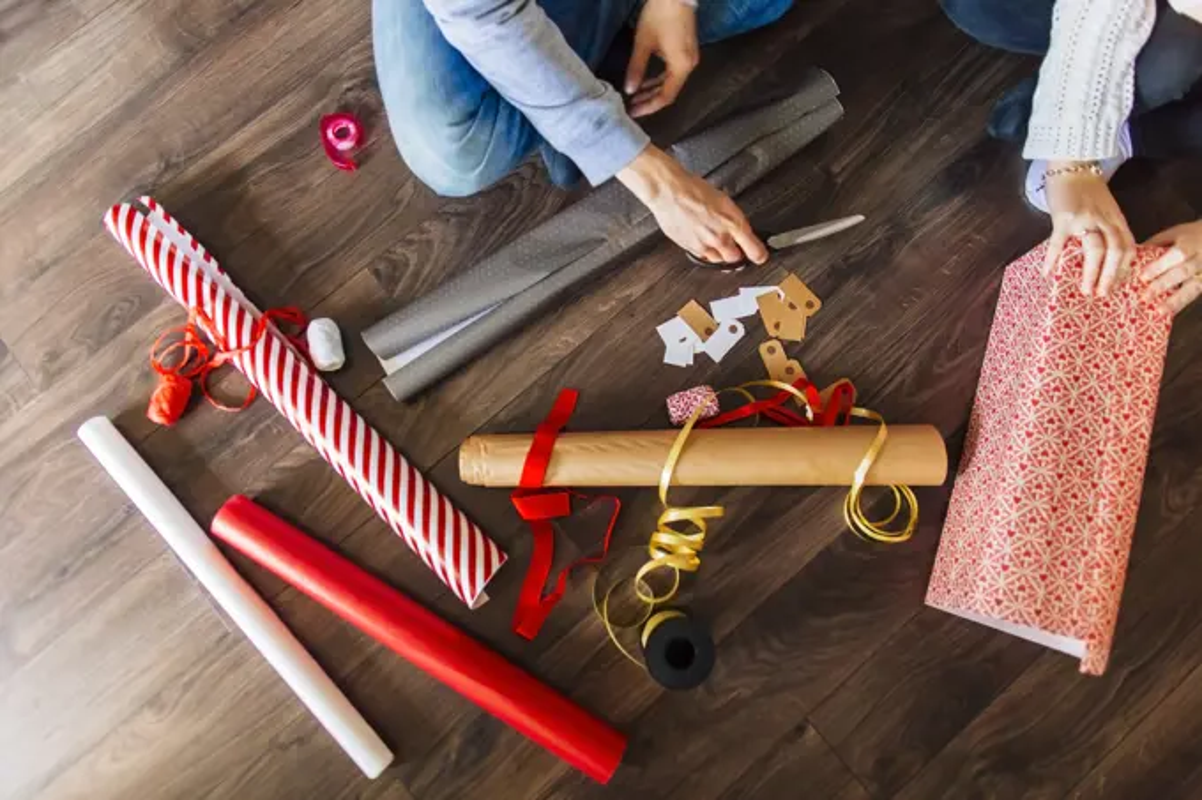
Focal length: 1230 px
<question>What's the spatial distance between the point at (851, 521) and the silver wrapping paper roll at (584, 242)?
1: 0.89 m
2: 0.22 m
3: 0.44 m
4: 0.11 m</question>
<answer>3: 0.44 m</answer>
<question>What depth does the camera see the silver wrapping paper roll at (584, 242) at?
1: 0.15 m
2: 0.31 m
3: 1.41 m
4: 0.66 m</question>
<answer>3: 1.41 m</answer>
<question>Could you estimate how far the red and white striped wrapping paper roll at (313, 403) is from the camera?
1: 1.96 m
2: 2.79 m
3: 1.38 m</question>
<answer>3: 1.38 m</answer>
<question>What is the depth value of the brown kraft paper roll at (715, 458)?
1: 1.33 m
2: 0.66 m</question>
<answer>1: 1.33 m</answer>
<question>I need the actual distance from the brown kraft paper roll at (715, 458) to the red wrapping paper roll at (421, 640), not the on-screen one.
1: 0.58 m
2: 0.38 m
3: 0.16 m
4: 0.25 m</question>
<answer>2: 0.38 m</answer>
